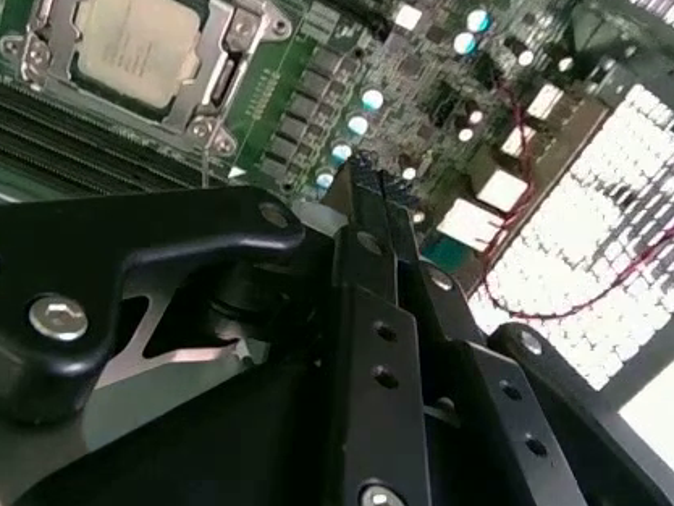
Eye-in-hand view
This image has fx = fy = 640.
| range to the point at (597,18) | 23.3cm |
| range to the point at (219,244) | 9.9cm |
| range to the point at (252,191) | 11.6cm |
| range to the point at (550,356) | 11.8cm |
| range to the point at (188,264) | 9.6cm |
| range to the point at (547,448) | 8.3cm |
